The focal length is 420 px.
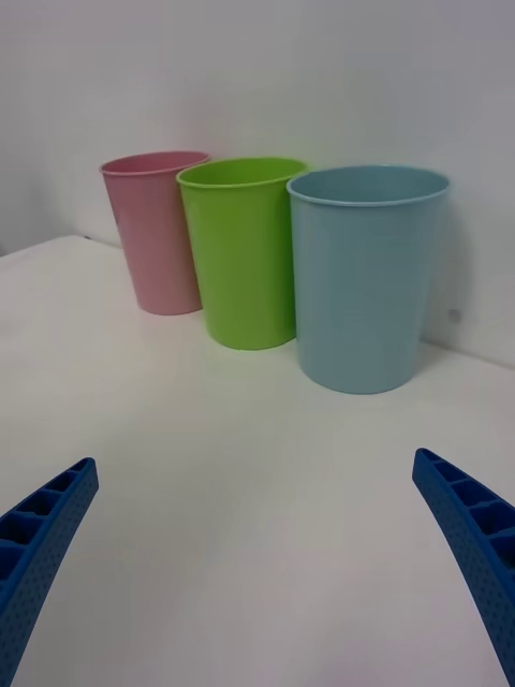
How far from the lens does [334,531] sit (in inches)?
13.76

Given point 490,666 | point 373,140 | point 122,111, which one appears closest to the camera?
point 490,666

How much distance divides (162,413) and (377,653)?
0.310 meters

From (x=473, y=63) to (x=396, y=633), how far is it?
496 mm

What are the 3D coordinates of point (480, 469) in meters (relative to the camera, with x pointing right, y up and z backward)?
(0.213, -0.115, -0.391)

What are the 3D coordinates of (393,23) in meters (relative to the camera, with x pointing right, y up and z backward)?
(0.143, 0.331, -0.426)

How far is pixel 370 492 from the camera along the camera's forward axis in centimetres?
37.9

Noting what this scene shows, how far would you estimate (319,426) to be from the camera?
45.4 centimetres

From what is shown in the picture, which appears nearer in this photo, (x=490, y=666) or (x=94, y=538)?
(x=490, y=666)

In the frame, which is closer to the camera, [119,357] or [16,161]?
[119,357]

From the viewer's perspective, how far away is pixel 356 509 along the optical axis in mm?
366

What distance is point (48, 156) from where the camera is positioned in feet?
3.157

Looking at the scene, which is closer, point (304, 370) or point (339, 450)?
point (339, 450)

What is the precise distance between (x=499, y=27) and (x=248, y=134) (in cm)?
31.8

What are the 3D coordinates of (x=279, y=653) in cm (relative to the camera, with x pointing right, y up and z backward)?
(1.8, -20.5, -27.9)

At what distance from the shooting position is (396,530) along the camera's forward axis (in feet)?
1.137

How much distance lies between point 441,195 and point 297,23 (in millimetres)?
286

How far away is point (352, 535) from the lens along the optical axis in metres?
0.346

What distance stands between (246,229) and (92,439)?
293 millimetres

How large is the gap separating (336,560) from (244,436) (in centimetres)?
15.9

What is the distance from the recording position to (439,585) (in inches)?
12.12

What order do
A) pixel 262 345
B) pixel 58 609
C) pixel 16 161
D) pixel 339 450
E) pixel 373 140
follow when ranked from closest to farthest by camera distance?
1. pixel 58 609
2. pixel 339 450
3. pixel 373 140
4. pixel 262 345
5. pixel 16 161

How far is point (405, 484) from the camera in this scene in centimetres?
38.3
